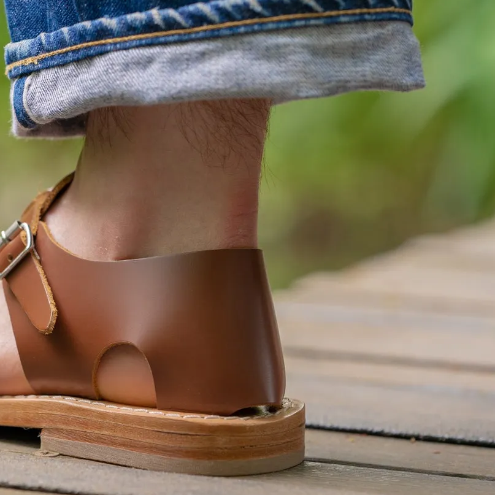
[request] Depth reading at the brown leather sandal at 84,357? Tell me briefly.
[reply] Roughly 48.2 inches.
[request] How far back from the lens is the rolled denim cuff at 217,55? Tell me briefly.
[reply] Close to 43.9 inches.
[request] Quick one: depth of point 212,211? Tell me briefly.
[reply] I'd estimate 47.0 inches.
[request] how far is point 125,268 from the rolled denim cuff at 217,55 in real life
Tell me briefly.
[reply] Approximately 5.5 inches.
